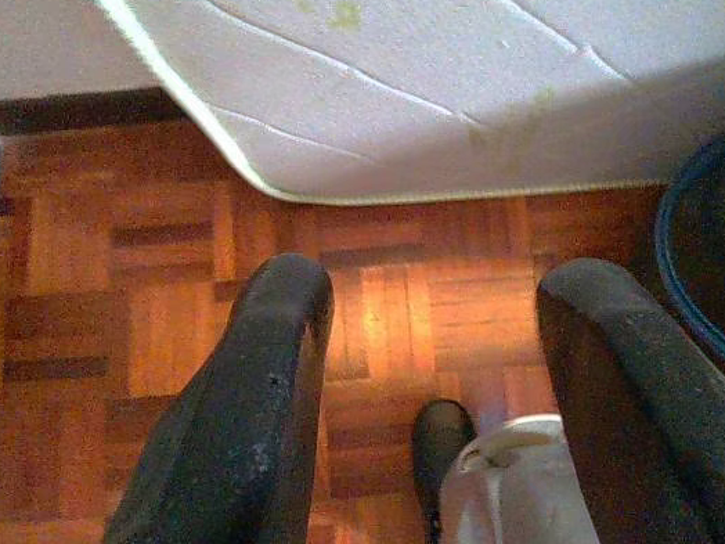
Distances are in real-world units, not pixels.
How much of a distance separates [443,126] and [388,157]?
6.6cm

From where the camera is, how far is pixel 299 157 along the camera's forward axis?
467 millimetres

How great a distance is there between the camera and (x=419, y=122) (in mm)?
416

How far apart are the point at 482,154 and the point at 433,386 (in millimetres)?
287

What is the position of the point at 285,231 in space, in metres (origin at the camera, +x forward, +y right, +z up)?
(0.700, -0.094, 0.050)

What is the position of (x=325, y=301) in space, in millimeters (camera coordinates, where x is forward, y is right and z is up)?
(97, -6, -5)

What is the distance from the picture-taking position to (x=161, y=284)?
0.718m

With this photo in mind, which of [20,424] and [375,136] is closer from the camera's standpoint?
[375,136]

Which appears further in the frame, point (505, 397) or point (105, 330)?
point (105, 330)

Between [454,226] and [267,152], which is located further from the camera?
[454,226]

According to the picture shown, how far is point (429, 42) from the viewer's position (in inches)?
12.51

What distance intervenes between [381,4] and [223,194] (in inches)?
18.84

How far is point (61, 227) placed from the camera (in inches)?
29.89

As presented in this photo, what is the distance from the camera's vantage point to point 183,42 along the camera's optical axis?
303 mm

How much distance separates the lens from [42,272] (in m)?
0.746

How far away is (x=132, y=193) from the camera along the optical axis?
750mm

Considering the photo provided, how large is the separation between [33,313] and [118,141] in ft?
0.802

